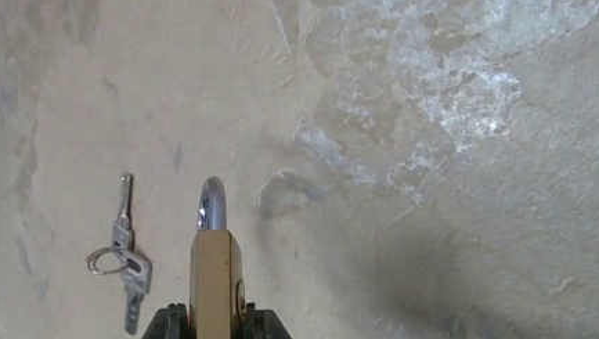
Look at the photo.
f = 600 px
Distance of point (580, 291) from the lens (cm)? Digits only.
12.5
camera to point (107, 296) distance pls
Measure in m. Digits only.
0.292
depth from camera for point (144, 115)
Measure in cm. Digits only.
25.5
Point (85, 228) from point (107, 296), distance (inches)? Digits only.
1.6
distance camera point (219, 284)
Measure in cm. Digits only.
12.5
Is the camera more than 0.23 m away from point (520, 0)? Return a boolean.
false
